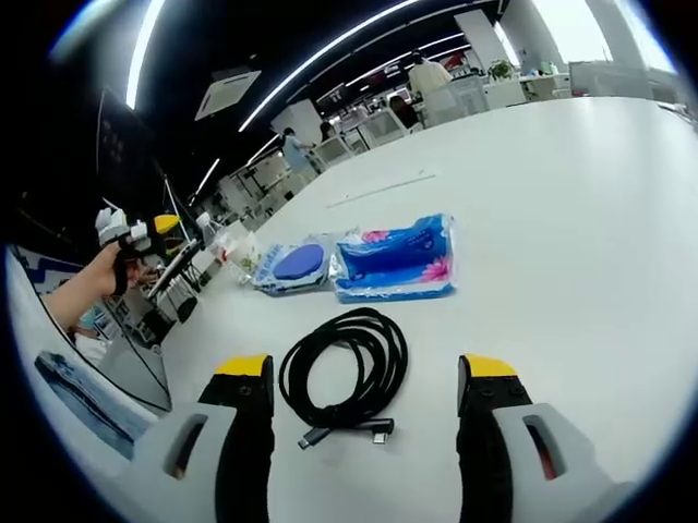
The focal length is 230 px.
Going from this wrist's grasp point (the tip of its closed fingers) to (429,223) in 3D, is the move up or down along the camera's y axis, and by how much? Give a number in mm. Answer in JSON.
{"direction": "up", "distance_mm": 84}

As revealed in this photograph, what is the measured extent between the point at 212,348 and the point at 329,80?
20.584 feet

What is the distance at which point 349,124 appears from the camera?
3334 millimetres

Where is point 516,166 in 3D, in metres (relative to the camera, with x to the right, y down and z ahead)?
(0.240, -0.136, 0.276)

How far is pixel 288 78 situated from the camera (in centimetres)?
342.3

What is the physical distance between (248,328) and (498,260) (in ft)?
1.089

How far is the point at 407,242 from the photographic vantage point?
0.221m

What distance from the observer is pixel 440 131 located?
0.698 m

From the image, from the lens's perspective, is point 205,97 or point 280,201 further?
point 280,201

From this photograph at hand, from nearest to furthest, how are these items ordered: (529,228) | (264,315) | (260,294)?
(529,228) → (264,315) → (260,294)

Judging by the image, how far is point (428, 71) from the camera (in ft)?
6.052

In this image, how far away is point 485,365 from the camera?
0.273 ft

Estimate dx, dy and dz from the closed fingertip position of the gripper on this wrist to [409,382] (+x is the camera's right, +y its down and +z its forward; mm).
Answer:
(22, 32, 9)

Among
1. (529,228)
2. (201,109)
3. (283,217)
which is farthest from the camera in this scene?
(201,109)

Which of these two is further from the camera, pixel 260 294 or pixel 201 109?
pixel 201 109

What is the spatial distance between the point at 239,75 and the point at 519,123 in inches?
138.32

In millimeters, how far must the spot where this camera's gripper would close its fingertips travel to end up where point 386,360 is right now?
38

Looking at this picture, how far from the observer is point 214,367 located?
0.849 feet

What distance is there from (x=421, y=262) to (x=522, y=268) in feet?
0.325

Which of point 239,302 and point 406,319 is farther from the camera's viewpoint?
point 239,302

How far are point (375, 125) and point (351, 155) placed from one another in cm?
55.5

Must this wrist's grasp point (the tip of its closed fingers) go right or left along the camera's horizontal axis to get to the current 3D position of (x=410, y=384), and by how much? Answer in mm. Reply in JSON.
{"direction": "right", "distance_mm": 22}

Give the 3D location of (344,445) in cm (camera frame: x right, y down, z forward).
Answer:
(-1.2, 13.0, 11.6)

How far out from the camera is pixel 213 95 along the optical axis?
6.999ft

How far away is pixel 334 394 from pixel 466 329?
0.112 meters

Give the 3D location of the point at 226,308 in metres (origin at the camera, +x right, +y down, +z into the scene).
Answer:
(-0.277, 0.112, 0.404)

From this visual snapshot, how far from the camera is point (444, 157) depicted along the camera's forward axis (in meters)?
0.450
